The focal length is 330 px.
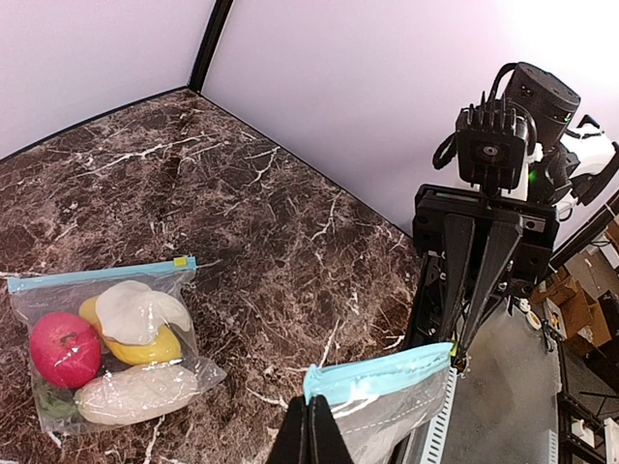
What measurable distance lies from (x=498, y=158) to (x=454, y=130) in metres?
0.556

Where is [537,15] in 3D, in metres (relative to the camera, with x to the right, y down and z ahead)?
(0.446, -0.410, 0.420)

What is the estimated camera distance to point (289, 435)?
0.069 metres

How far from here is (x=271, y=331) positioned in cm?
42.9

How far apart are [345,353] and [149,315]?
0.283 meters

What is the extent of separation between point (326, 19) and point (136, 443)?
2.603ft

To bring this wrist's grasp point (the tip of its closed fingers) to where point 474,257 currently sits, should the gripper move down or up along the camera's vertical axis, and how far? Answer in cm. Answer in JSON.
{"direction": "up", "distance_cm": 3.9}

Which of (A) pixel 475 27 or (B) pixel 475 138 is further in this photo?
(A) pixel 475 27

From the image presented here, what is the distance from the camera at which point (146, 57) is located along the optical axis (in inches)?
23.41

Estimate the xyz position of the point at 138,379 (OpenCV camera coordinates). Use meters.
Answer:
(-0.150, 0.135, 0.262)

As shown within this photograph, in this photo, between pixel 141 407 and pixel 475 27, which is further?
pixel 475 27

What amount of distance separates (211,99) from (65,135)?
44.7cm

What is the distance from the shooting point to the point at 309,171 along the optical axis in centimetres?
72.3

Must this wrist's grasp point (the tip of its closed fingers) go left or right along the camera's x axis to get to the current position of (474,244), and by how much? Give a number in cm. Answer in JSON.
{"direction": "right", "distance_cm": 10.4}

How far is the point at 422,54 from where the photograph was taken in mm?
571

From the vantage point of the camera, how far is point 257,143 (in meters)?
0.712

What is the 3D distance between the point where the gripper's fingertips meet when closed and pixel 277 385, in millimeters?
318

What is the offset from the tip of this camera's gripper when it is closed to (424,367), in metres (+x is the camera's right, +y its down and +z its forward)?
(0.054, 0.008, 0.045)

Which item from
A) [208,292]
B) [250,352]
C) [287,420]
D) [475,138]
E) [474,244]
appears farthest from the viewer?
[208,292]

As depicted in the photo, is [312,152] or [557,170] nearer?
[557,170]

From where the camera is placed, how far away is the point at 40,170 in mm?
412

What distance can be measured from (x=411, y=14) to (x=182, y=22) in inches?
19.62

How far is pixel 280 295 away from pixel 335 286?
0.331 ft

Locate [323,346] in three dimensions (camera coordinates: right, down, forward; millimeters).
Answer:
(31, 158, 446)

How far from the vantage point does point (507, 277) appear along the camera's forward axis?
0.182 m

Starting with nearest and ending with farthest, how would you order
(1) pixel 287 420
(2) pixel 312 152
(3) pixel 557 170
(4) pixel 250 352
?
(1) pixel 287 420 < (3) pixel 557 170 < (4) pixel 250 352 < (2) pixel 312 152

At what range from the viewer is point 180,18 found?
23.68 inches
